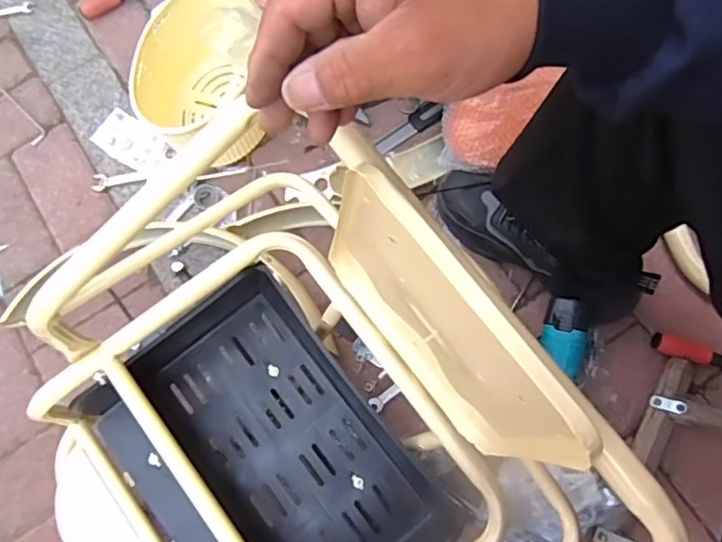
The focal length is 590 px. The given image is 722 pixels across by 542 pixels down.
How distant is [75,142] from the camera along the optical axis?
2.789 feet

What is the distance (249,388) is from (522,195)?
36.1 centimetres

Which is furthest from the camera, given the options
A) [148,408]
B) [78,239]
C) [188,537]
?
[78,239]

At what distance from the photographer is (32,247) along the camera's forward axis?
0.801 m

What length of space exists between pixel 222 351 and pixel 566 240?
39.1 centimetres

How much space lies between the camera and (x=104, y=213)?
0.818m

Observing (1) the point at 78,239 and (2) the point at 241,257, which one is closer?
(2) the point at 241,257

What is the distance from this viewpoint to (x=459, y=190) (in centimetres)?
78.2

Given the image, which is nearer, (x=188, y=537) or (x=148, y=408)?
(x=148, y=408)

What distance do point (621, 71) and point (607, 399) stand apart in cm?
56.8

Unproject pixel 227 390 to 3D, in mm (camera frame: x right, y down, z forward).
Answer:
(-145, 129, 635)

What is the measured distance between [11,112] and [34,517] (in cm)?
57.5

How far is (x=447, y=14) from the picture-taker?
22.6 centimetres

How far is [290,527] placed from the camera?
1.988ft

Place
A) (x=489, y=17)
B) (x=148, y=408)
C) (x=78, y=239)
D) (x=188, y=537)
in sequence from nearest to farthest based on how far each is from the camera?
(x=489, y=17) < (x=148, y=408) < (x=188, y=537) < (x=78, y=239)

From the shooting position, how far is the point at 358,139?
33.8 cm

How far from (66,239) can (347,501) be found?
52.1cm

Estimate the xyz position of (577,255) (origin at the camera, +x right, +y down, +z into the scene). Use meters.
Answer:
(0.238, -0.017, 0.669)

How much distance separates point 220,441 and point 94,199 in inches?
16.39

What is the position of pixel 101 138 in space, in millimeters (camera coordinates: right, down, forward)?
(-385, -196, 855)

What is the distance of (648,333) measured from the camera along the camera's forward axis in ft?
2.535

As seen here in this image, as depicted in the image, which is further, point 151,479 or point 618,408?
point 618,408

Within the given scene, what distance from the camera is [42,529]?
0.710 meters
